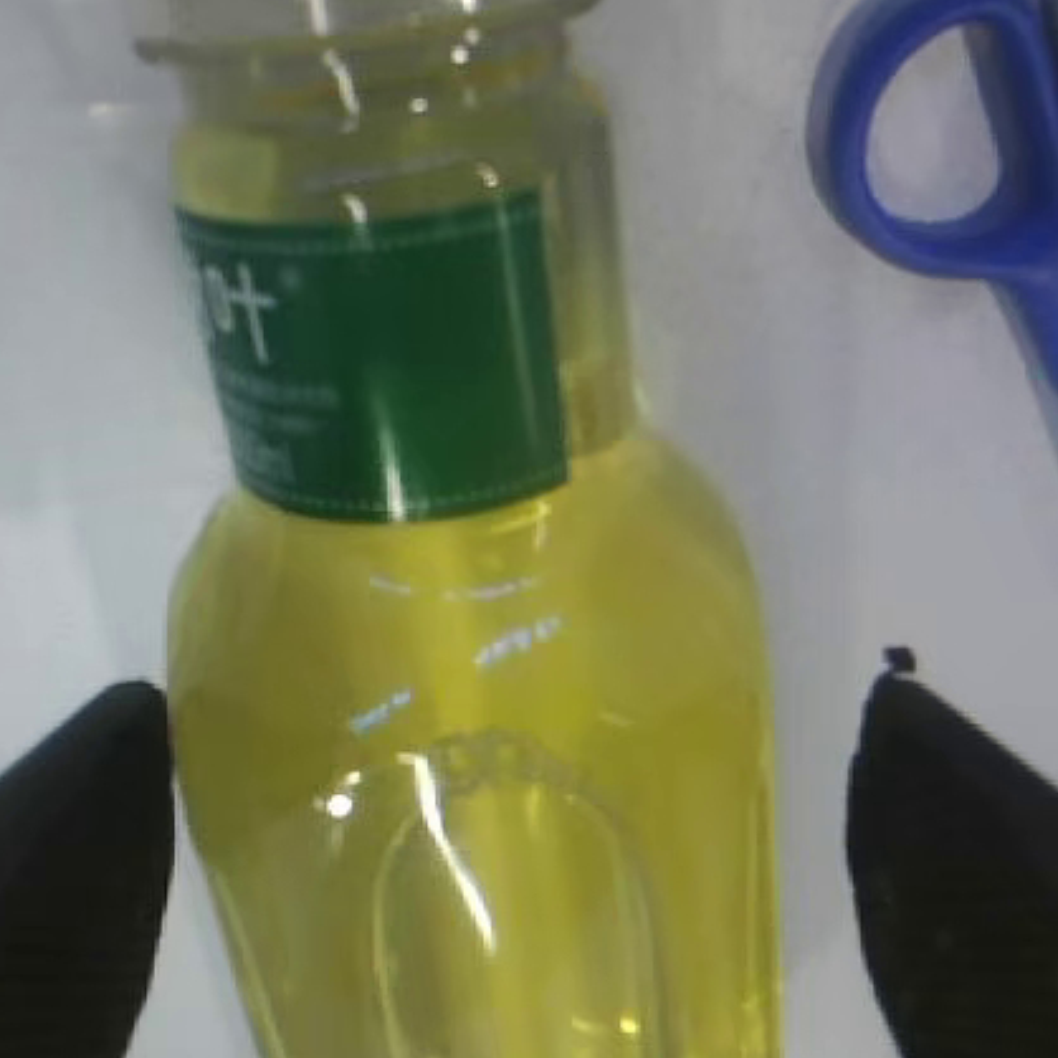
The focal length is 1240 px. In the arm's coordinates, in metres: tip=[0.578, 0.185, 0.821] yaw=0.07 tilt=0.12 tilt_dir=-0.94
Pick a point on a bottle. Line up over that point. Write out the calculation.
Bottle: pixel (472, 720)
Where the gripper would land: (521, 805)
Error right in the picture ≈ -0.005 m
Error up in the picture ≈ 0.015 m
Picture right, in the arm's axes = (cos(yaw), sin(yaw)) = (cos(0.07), sin(0.07)) = (0.998, 0.070)
Picture up, in the arm's axes = (-sin(yaw), cos(yaw)) = (-0.070, 0.998)
Move = error right × picture right + error up × picture up = -0.005 × (0.998, 0.070) + 0.015 × (-0.070, 0.998) = (-0.006, 0.015) m
New position = tip + move = (0.578, 0.185) + (-0.006, 0.015) = (0.572, 0.200) m
Distance to move = √((-0.006)² + 0.015²) = 0.016 m
Already lined up (within 0.02 m)? 0.016 < 0.02, so yes
